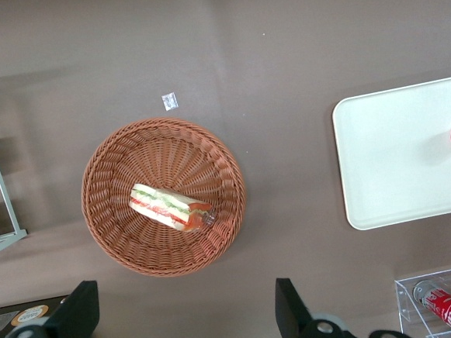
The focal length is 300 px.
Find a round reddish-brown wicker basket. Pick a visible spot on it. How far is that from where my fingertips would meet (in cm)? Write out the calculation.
Where the fingertips would meet: pixel (184, 269), depth ≈ 16.3 cm
Round reddish-brown wicker basket: pixel (161, 153), depth ≈ 57.4 cm
Ahead = object depth - fingertip depth = 57.4 - 16.3 = 41.1 cm
Right of the fingertips ≈ -7.6 cm
Down from the fingertips ≈ -9.1 cm
Distance = √(ahead² + right² + down²) = √(41.1² + (-7.6)² + (-9.1)²) = 42.8 cm
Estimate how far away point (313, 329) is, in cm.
10.2
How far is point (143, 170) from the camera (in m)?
0.578
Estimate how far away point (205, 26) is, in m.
0.559
